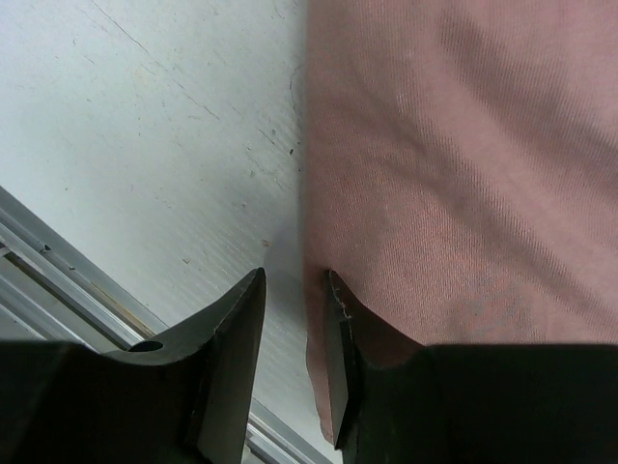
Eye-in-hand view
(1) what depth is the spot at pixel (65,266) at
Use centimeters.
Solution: 19.1 centimeters
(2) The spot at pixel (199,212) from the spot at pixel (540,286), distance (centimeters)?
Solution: 13.1 centimeters
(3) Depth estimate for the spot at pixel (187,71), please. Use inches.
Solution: 5.1 inches
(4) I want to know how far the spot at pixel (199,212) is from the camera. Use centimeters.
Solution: 15.0 centimeters
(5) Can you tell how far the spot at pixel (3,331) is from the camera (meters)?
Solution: 0.203 meters
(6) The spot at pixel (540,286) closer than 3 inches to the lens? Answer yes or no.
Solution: no
